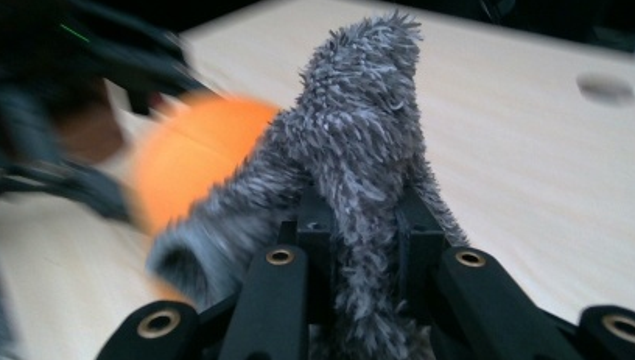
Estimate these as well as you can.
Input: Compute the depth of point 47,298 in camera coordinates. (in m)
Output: 0.238 meters
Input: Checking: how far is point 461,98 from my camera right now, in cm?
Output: 36.2 centimeters
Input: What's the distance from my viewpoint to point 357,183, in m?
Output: 0.084 meters
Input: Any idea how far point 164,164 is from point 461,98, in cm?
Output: 33.0 centimeters
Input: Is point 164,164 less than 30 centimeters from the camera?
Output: yes
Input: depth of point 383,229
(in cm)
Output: 8.2 centimeters
